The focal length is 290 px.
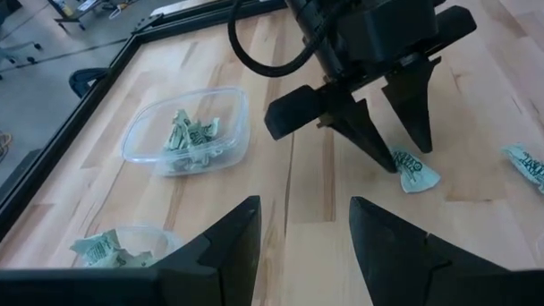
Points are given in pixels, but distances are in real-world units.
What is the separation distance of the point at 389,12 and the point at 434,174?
141 mm

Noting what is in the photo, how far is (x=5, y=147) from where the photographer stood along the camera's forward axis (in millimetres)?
2273

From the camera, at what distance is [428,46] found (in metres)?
0.234

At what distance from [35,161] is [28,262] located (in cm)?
16.1

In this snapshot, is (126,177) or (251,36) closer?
(126,177)

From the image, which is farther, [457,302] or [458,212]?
[458,212]

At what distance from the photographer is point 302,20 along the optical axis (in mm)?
235

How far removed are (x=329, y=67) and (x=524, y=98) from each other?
0.195 metres

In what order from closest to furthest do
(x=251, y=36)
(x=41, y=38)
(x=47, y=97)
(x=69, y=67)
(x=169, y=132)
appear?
(x=169, y=132), (x=251, y=36), (x=47, y=97), (x=69, y=67), (x=41, y=38)

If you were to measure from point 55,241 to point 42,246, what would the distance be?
0.055 ft

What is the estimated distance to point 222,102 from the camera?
0.405 meters

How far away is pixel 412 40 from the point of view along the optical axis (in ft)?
0.586

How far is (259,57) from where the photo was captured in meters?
0.450

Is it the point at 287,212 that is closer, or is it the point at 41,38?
the point at 287,212

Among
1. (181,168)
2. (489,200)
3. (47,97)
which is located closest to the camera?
(489,200)

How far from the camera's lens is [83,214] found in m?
0.344

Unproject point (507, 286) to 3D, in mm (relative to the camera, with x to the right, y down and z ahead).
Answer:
(34, 19, 40)

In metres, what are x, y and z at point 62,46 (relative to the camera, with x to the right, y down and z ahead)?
(-2.425, -1.235, 3.405)

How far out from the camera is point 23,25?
4191 mm

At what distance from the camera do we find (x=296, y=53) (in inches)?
16.90

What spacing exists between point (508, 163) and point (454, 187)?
0.161 feet

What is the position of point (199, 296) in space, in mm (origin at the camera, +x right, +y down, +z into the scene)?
(-12, 24, 48)

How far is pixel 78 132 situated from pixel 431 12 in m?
0.504
